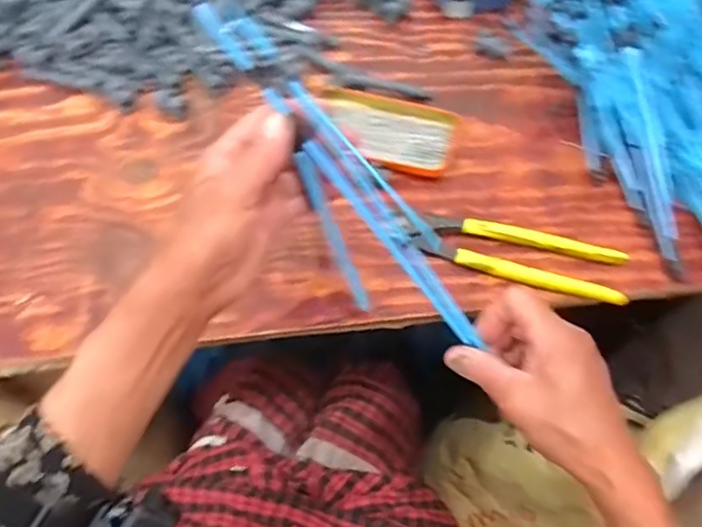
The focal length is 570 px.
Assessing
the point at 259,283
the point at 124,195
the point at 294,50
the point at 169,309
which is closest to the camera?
the point at 169,309

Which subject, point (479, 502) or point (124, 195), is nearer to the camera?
point (124, 195)

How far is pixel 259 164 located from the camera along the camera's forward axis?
34.3 centimetres

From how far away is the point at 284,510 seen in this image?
557 mm

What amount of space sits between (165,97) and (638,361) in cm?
98.5

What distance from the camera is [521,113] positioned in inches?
22.30

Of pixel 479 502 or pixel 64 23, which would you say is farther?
pixel 479 502

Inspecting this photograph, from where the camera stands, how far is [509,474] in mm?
782

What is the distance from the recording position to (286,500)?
583 mm

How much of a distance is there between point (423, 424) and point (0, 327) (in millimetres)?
689

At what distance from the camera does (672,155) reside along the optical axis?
48.7 cm

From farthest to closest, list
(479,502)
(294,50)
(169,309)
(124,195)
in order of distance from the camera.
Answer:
(479,502), (294,50), (124,195), (169,309)

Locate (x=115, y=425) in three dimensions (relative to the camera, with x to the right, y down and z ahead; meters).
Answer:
(-0.137, 0.094, 0.336)

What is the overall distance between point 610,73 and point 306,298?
0.348 meters

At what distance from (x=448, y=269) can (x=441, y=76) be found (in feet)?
0.786

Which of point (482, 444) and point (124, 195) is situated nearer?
point (124, 195)

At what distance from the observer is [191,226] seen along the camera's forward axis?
333 mm

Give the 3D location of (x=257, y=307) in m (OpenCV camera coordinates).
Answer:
(-0.077, 0.036, 0.472)

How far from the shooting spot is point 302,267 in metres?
0.497

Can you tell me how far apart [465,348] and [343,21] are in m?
0.428

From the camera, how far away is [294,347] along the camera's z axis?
0.927 meters

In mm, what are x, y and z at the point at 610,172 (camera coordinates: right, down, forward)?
(240, -85, 514)

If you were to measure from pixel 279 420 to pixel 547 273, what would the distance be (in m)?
0.356
